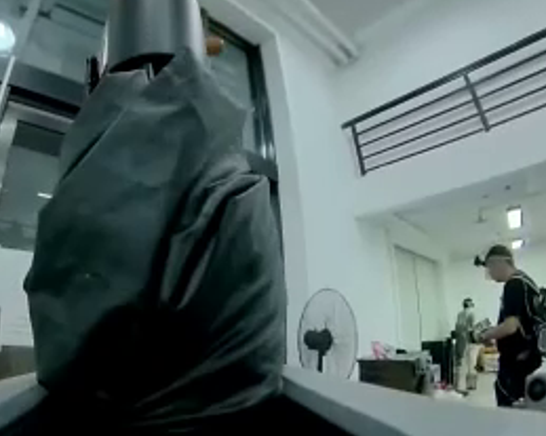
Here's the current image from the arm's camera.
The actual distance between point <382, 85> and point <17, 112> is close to 4.11 m.
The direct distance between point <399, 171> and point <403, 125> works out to 0.57 m.
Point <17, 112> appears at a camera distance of 1.41 m.
